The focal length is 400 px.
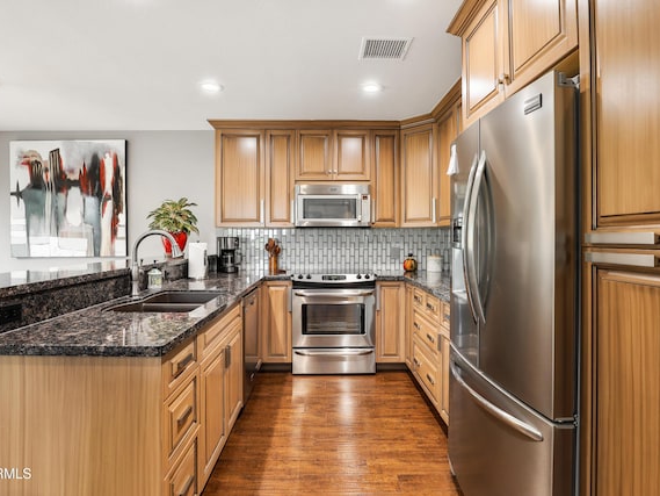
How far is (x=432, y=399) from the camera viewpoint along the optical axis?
2886 mm

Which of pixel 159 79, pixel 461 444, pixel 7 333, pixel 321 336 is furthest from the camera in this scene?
pixel 321 336

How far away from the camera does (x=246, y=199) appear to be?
4109mm

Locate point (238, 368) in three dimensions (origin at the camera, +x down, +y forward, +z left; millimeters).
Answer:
(808, 2667, 615)

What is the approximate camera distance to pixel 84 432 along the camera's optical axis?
129cm

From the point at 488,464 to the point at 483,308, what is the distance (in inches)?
24.3

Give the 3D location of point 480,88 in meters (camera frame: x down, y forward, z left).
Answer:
(-0.76, 1.94, -0.72)

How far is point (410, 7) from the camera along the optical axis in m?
2.07

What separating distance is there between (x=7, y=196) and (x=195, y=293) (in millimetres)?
3392

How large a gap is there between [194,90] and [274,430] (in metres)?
2.66

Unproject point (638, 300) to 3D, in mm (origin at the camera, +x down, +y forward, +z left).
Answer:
(128, 1002, -757)

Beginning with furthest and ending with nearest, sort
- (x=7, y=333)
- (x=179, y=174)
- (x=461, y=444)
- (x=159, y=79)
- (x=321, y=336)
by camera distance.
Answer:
(x=179, y=174)
(x=321, y=336)
(x=159, y=79)
(x=461, y=444)
(x=7, y=333)

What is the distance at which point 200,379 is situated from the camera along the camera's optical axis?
1.77m

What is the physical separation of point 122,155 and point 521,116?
14.1 ft

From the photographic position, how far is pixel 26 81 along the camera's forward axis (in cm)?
306

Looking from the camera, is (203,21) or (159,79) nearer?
(203,21)

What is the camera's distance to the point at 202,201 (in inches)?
176

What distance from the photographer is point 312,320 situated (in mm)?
3788

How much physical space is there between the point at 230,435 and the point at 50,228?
11.2 feet

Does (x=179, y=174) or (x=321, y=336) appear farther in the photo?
(x=179, y=174)

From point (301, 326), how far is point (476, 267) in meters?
2.41

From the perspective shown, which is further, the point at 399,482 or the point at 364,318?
the point at 364,318

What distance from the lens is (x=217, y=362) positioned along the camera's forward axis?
2068 mm
